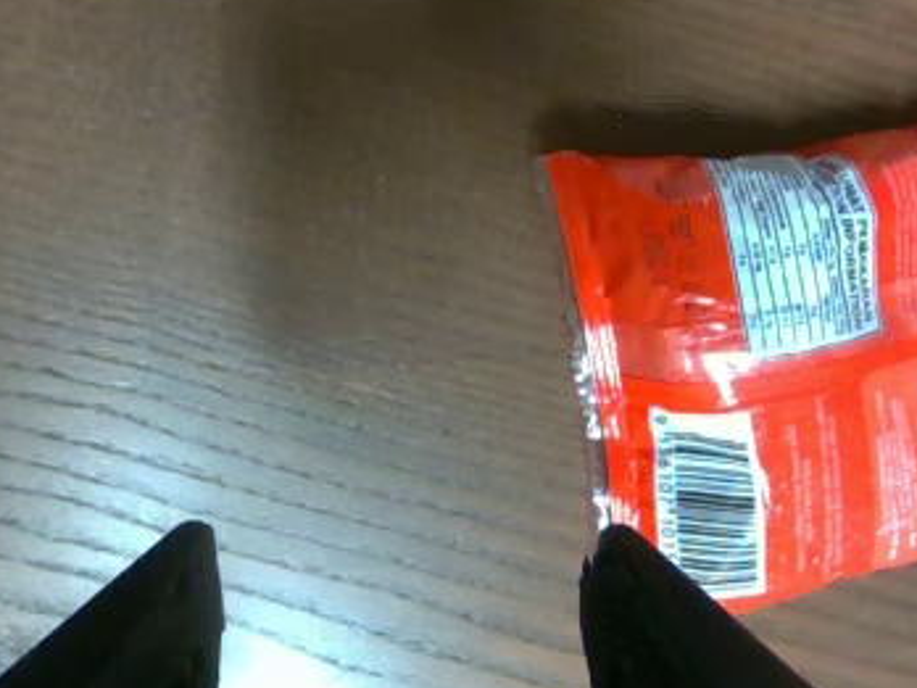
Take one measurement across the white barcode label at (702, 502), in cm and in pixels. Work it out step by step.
Physical span ~ 2.2 cm
Edge pixels: (656, 505), (764, 499)
Span in the image = sqrt((764 - 656)**2 + (505 - 499)**2) = 108 px
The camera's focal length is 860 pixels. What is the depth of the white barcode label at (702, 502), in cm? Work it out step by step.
Depth = focal length * physical span / span in the image = 860 * 2.2 / 108 = 17.5 cm
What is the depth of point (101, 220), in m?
0.18
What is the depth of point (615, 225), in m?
0.18
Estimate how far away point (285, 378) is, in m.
0.19
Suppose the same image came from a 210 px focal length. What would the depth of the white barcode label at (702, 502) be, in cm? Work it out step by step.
Depth = focal length * physical span / span in the image = 210 * 2.2 / 108 = 4.3 cm
